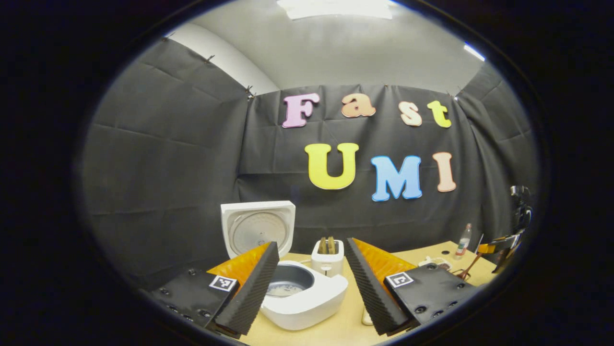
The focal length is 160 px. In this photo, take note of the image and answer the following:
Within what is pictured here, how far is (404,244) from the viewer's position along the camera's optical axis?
0.475 metres

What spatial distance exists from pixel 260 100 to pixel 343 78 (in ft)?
8.224

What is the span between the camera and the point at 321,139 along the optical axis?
1.863 ft

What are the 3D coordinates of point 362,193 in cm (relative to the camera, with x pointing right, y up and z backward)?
(20.0, -8.0, -52.8)

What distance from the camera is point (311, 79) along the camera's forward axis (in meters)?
2.486

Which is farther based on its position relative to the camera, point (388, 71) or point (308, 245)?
point (388, 71)

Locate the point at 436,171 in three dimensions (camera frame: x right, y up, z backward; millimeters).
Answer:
(528, 14, -462)

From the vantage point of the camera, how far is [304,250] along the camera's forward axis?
55.8 cm

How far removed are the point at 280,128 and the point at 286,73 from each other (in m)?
2.630

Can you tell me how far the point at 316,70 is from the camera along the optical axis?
2.198 metres

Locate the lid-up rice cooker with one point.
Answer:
(300,295)

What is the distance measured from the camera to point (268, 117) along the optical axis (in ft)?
2.132

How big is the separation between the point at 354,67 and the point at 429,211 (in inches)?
108.22

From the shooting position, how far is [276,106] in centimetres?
63.2

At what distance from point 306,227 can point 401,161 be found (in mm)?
467

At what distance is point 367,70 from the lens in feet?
6.457

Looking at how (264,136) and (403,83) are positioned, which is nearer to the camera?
(264,136)
